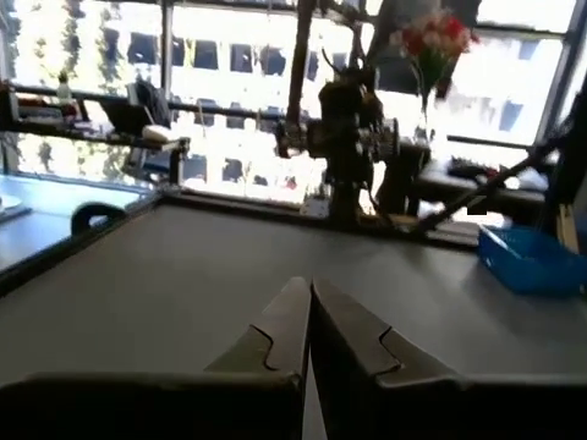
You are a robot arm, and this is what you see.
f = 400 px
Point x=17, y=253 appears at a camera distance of 7.4 feet.
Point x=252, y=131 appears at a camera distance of 10.1 feet.
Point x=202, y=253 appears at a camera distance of 1.9 feet.
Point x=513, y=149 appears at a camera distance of 10.0 feet.
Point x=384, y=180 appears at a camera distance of 3.4 feet.
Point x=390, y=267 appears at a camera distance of 2.0 feet.
